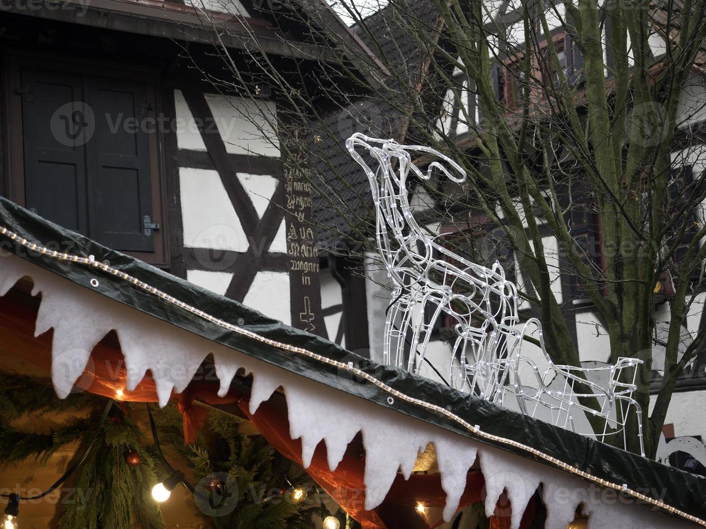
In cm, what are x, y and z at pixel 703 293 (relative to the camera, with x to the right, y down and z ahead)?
(384, 32, 1011)

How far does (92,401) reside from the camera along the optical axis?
16.5 ft

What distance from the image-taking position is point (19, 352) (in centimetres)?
439

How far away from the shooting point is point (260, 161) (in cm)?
861

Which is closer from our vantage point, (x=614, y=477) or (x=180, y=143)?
(x=614, y=477)

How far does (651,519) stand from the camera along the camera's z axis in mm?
4426

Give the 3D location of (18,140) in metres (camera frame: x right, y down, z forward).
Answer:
(-2.75, -1.02, 7.55)

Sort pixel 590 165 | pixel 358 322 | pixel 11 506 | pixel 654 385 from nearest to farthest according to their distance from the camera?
pixel 11 506 < pixel 590 165 < pixel 654 385 < pixel 358 322

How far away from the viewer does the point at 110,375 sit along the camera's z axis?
14.0 ft

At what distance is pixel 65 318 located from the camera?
3.21 metres

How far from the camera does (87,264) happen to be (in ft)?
10.4

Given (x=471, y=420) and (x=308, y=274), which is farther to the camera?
(x=308, y=274)

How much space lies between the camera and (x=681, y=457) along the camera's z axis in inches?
396

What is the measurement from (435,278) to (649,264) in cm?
176

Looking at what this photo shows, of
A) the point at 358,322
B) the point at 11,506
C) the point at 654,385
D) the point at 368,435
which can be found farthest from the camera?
the point at 358,322

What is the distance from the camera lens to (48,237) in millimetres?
3113

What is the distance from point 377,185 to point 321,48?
4334 millimetres

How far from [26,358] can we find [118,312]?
136 cm

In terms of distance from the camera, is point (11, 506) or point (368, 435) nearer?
point (368, 435)

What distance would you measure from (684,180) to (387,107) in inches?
149

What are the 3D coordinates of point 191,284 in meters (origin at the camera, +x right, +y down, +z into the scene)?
(-0.60, 0.07, 3.41)

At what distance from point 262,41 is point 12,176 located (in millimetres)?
2482

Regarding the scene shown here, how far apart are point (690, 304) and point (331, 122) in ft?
21.6
